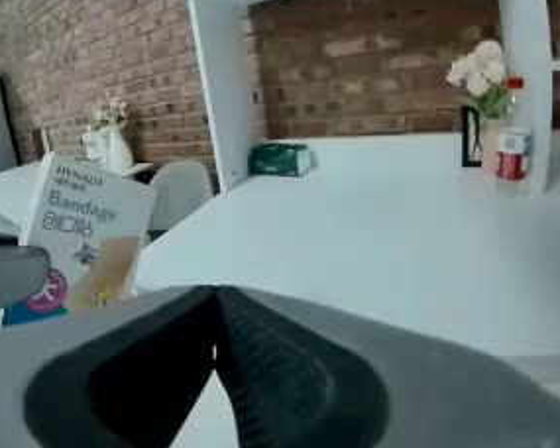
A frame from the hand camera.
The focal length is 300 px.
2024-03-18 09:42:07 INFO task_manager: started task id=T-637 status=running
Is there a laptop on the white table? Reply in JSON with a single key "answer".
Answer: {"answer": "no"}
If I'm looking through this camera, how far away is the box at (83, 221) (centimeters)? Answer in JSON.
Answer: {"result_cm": 17.8}
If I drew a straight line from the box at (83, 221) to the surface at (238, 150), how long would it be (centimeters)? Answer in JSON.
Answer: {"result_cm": 67.4}
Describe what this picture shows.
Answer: A gripper is in front of a white table with a bandage box at the left, a green package, a bottle with a red cap and a vase of pale flowers, against a brick wall.
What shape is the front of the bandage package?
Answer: Rectangular
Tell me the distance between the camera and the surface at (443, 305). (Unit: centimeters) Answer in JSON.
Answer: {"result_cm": 36.9}
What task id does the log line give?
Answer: The task id in the log line is T-637.
